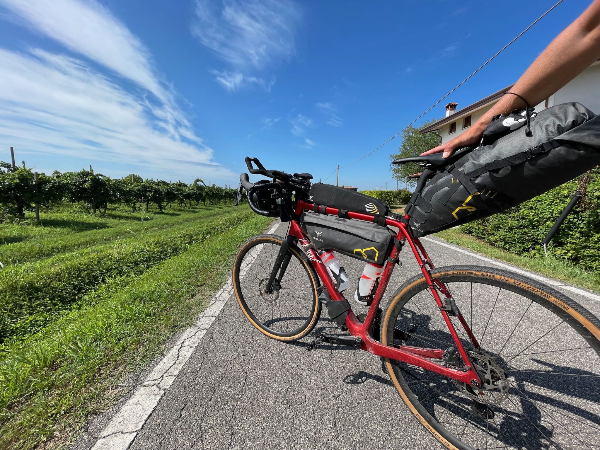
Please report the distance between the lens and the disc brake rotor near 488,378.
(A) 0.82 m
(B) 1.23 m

A

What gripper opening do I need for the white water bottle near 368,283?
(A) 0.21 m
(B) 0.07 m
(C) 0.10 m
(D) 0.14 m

B

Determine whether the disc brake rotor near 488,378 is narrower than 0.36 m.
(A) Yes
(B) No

A

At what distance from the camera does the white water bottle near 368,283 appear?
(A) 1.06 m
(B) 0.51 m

A

